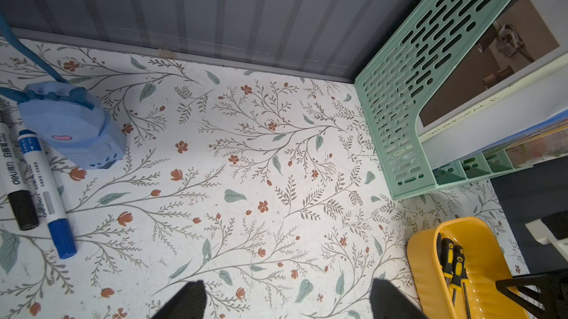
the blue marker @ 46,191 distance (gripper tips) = 28.2 cm
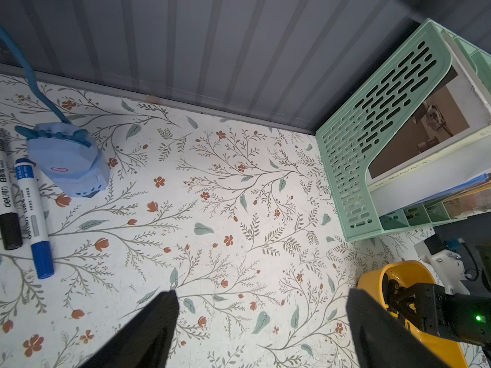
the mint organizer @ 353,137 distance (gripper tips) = 39.9 cm
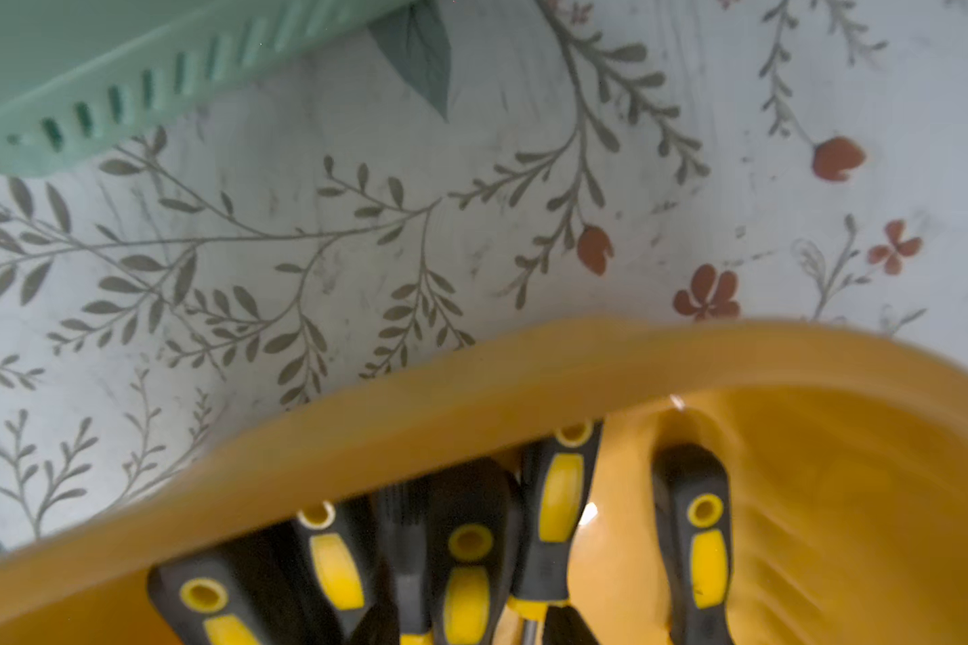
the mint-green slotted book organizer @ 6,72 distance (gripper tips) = 11.5 cm
